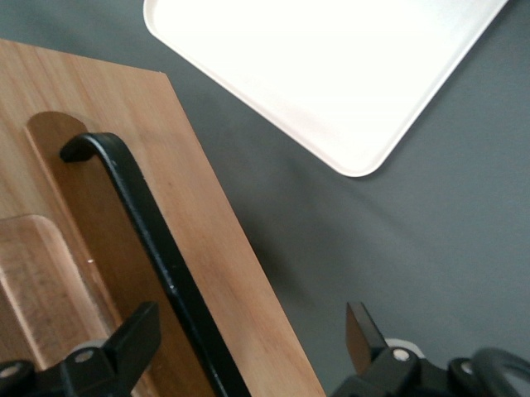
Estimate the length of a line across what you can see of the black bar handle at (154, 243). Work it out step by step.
Actual size ~ 14.4 cm
Endpoints: (82, 133), (243, 379)
Apparent size = sqrt((243 - 82)**2 + (379 - 133)**2) = 294 px
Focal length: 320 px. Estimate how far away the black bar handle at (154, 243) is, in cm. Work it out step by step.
Depth = focal length * actual size / apparent size = 320 * 14.4 / 294 = 15.7 cm
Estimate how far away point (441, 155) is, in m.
0.32
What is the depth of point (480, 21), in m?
0.28
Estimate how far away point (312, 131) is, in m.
0.37
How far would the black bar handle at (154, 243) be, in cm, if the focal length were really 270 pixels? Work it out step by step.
Depth = focal length * actual size / apparent size = 270 * 14.4 / 294 = 13.2 cm
